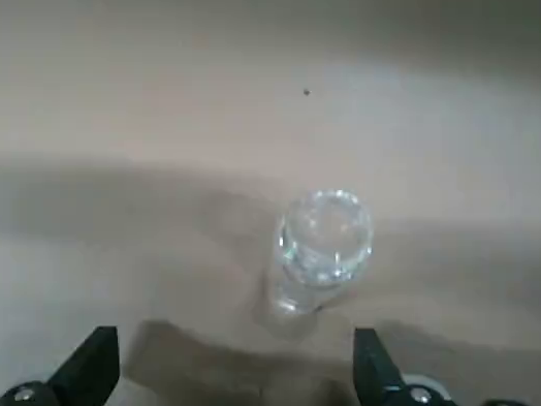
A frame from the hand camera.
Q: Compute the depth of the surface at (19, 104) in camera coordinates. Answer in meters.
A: 0.193 meters.
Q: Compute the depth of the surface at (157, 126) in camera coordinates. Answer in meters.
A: 0.191 meters.
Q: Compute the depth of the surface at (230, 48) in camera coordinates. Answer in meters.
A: 0.210 meters.
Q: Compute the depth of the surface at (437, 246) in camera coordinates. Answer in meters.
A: 0.176 meters.
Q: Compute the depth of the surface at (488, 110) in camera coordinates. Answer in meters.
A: 0.203 meters.
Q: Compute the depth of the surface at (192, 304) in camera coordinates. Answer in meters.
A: 0.162 meters.
